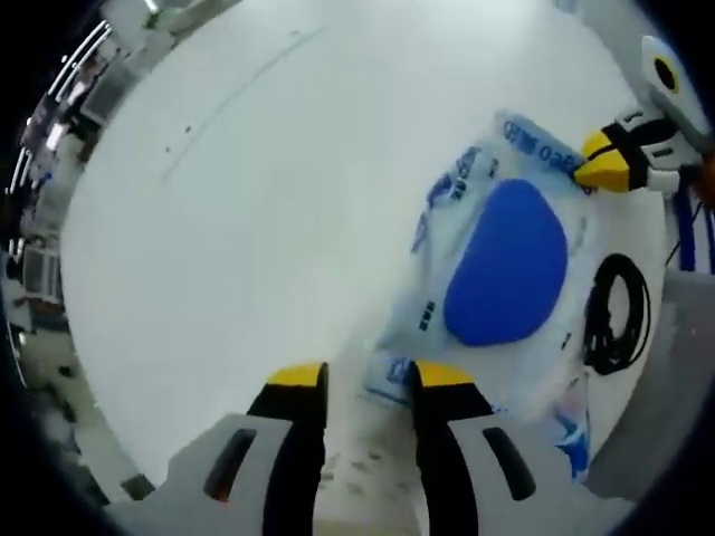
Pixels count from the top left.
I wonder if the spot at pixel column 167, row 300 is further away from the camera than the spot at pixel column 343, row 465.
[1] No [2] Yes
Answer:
2
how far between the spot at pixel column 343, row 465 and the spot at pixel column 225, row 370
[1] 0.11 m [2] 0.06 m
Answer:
1
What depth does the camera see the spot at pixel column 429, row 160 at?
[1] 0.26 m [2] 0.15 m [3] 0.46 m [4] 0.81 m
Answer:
2
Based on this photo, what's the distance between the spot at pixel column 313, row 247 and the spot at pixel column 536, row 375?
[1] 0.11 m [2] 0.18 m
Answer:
2
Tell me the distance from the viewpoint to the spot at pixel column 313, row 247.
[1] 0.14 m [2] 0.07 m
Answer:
1
